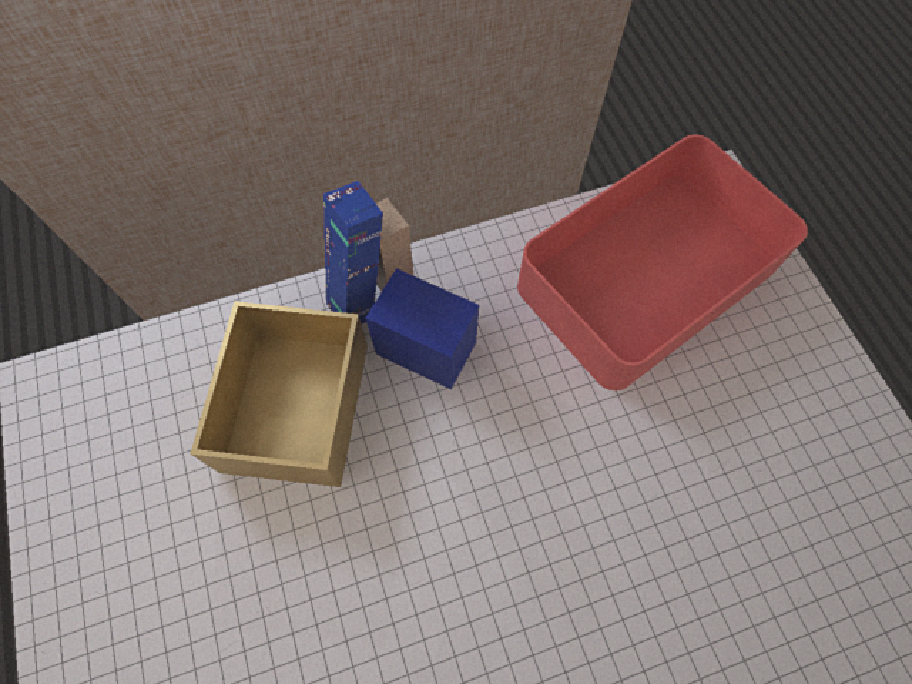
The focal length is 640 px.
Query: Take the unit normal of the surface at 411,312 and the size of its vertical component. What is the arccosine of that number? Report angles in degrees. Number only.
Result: 0
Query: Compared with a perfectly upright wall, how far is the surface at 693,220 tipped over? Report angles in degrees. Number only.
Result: 90
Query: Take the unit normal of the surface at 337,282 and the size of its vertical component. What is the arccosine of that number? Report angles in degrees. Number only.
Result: 79
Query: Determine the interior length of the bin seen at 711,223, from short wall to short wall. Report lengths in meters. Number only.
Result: 0.310
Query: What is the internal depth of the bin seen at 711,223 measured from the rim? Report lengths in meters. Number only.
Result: 0.082
